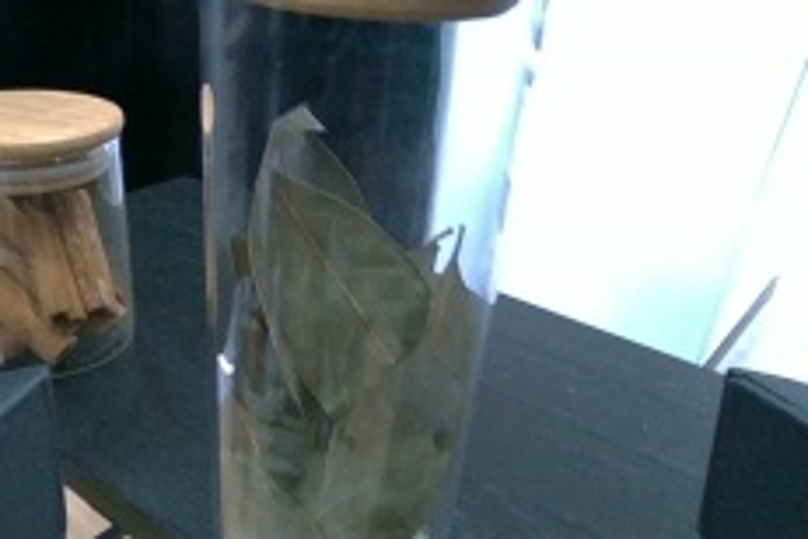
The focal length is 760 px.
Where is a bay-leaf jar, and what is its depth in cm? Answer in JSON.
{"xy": [369, 36], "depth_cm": 12.3}
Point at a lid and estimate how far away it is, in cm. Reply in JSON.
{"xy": [8, 124], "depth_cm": 24.1}
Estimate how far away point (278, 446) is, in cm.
17.1
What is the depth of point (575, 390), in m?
0.276
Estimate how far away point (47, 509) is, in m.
0.095
